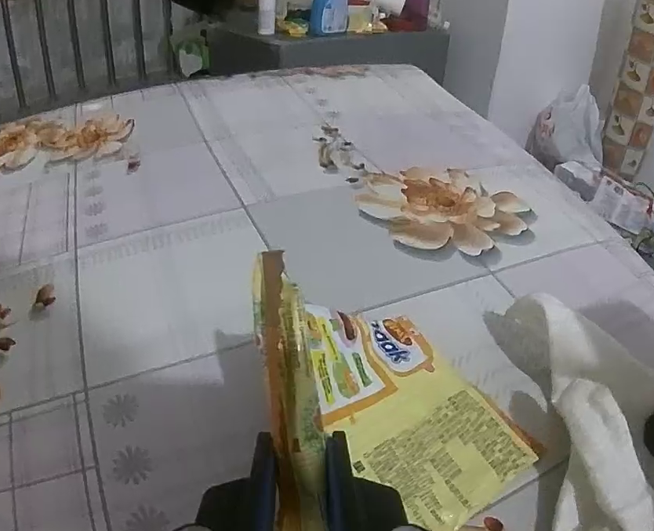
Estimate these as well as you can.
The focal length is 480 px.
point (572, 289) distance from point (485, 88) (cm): 122.4
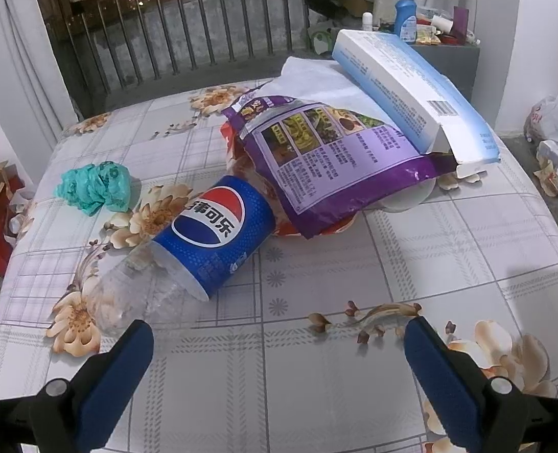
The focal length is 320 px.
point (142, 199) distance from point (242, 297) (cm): 18.2
